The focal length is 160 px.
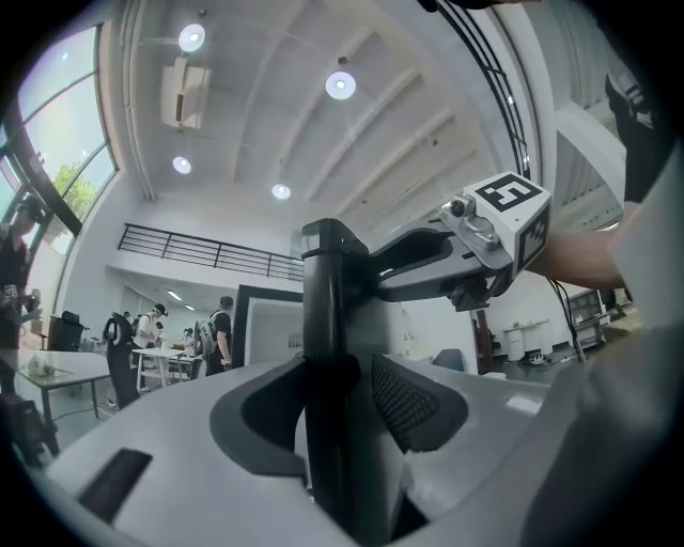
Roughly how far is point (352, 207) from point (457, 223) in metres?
6.769

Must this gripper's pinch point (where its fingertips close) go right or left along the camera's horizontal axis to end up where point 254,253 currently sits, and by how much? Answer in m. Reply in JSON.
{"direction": "left", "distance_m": 2.644}

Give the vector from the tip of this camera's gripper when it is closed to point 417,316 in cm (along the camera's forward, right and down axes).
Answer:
(217.0, 115.0, 58.3)

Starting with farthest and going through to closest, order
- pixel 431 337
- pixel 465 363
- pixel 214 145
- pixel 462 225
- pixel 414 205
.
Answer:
1. pixel 414 205
2. pixel 214 145
3. pixel 431 337
4. pixel 465 363
5. pixel 462 225

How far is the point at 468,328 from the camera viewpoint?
5.494 feet

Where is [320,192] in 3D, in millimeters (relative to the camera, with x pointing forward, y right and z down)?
(5724, -791, -3122)

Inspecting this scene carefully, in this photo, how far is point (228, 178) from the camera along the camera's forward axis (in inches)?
170.95

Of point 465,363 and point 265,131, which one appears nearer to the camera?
point 465,363

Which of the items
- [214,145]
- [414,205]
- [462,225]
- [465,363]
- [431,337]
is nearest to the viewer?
[462,225]

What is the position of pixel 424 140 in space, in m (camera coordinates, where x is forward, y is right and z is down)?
(3.756, 2.553, -4.105)

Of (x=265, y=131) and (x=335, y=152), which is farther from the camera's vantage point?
(x=335, y=152)

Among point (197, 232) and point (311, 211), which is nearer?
point (197, 232)

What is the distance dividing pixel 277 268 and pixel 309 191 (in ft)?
10.252

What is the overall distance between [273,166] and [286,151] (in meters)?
0.804

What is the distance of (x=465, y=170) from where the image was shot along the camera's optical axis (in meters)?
4.365

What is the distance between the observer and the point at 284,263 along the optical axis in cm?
504.7

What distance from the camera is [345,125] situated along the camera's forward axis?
355.6 cm

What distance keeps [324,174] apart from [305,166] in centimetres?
69.5

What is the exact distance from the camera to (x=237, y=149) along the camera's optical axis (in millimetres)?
3486

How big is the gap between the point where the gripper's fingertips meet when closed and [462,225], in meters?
0.156

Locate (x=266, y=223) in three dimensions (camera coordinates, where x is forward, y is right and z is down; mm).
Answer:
(5040, -2501, -1726)

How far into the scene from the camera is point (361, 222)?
23.364 feet

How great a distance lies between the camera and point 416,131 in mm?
3610

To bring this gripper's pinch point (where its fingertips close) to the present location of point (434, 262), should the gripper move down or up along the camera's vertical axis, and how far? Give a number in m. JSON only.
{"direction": "up", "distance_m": 0.065}

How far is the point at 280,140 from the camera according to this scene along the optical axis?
3.653m

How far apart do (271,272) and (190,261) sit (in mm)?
2374

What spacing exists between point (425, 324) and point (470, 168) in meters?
6.064
